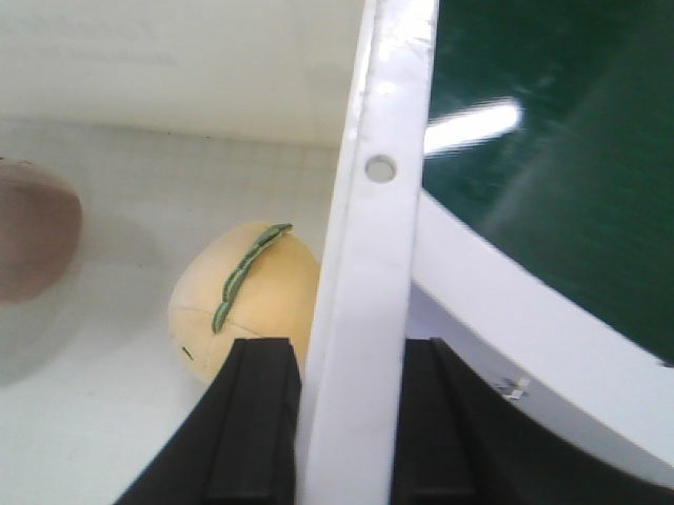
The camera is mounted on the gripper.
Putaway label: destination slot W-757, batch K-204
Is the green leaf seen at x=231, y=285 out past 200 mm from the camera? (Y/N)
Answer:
Y.
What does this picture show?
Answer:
A black gripper is around a long white bar with a hole in it, above a pale surface with a rounded yellowish object, a brownish object at the left edge, and a dark green area with a white border on the right.
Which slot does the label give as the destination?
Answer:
W-757
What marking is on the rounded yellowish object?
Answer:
A narrow green strip
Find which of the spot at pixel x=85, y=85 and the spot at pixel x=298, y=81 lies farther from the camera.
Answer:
The spot at pixel x=85, y=85.
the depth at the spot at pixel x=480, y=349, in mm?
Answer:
About 177 mm.
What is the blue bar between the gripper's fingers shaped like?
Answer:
The bar is white, not blue; it's long and narrow.
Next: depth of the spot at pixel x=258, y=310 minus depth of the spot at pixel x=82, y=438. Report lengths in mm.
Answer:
About -63 mm.
